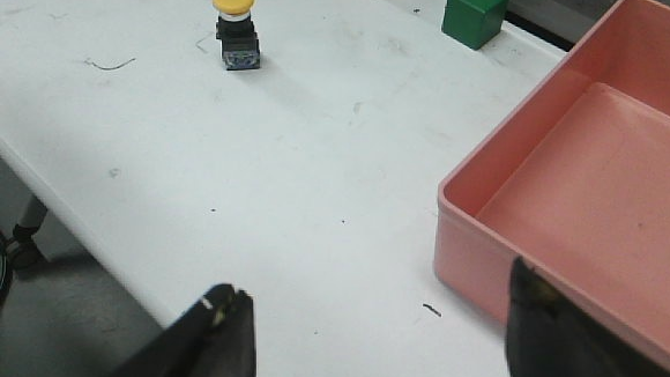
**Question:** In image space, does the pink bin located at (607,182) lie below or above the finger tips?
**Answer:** Above.

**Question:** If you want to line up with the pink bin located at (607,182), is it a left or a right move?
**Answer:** Right.

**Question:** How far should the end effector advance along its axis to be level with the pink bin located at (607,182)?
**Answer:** About 37.2 centimeters.

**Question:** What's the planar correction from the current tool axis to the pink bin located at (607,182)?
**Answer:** Right by 20.7 centimeters and down by 12.0 centimeters.

